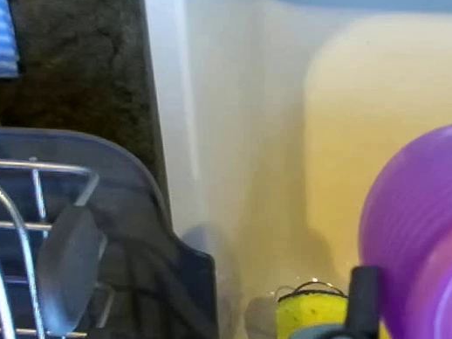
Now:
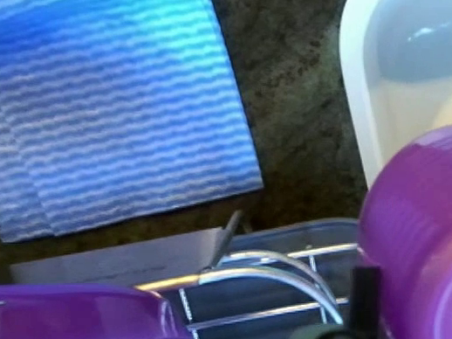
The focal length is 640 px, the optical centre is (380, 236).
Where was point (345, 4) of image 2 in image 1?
out of view
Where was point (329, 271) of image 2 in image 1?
[53, 193]
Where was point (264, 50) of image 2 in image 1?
out of view
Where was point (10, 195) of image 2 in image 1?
out of view
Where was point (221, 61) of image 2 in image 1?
out of view
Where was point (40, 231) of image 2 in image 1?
out of view
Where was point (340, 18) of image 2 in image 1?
out of view
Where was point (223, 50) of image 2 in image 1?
out of view
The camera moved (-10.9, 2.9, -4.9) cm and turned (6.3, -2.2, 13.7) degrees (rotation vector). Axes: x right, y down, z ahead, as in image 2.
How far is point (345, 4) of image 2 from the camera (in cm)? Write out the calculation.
Match in image 1: out of view, so can't triangulate
Depth by eye ≈ 36.4 cm
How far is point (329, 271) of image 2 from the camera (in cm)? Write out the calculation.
Match in image 1: (53, 193)
Lens distortion: small
Corrected for the turn = (53, 193) rotated by (-6.3, 2.2, -13.7) degrees = (89, 338)
Disparity in x = 89 - 329 = -240 px
Pixels from centre = 89 - 380 = -291 px
Depth = (focal length · move right - pixels from centre · move ahead) / disparity = (640 · (-10.9) - (-291) · (-4.9)) / (-240) = (-6976 - 1425.9) / (-240) = -8401.9 / (-240) = 35.0 cm
